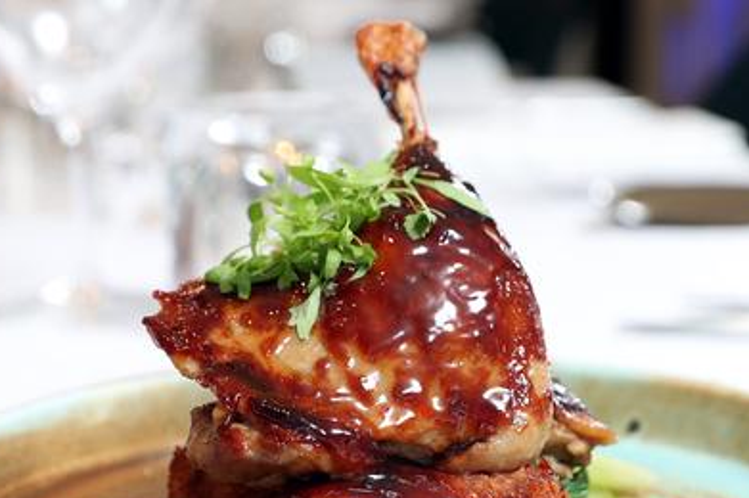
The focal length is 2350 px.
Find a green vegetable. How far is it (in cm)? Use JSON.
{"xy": [326, 228], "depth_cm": 54.4}
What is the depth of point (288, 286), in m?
0.540
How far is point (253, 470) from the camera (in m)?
0.523
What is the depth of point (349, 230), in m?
0.543
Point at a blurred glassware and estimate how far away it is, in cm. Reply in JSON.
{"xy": [246, 154], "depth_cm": 91.0}
